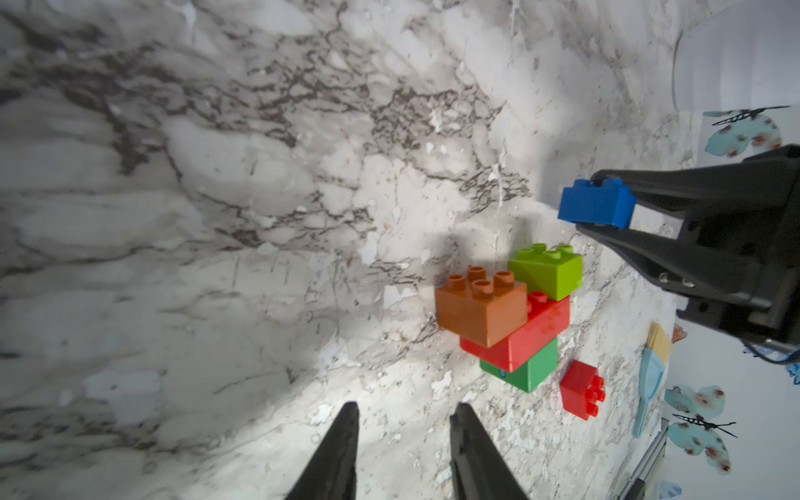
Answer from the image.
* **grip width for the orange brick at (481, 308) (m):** 0.04
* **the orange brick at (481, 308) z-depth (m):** 0.12
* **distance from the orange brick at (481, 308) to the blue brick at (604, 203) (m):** 0.09
